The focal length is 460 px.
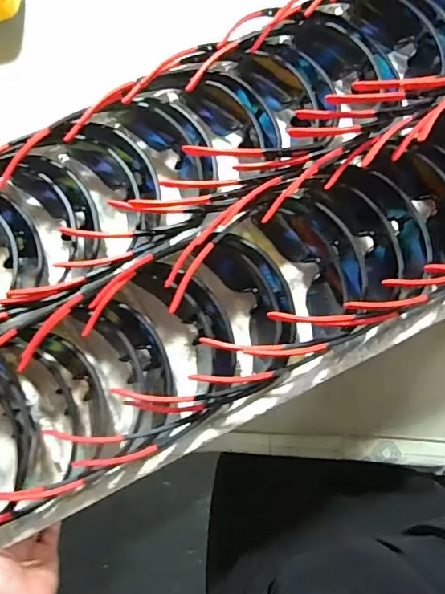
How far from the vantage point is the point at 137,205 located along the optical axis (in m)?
0.414

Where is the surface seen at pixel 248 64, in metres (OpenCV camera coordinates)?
(0.029, -0.265, 0.502)

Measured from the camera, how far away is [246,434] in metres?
0.498

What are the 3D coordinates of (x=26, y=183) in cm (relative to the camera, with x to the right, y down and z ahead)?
(-21.1, -12.4, 48.3)

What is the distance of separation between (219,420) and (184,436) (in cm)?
3.5

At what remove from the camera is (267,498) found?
0.700 m

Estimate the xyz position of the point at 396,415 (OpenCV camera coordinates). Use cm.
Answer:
(18.1, 12.1, 49.1)

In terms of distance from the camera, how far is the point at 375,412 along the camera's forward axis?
493 millimetres

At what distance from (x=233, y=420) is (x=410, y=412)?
0.198 m

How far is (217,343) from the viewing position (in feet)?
1.341

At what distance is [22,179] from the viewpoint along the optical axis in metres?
0.480

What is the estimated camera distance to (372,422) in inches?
19.44

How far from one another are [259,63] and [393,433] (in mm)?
423

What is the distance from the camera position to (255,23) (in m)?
0.461

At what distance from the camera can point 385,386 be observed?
49.2 cm
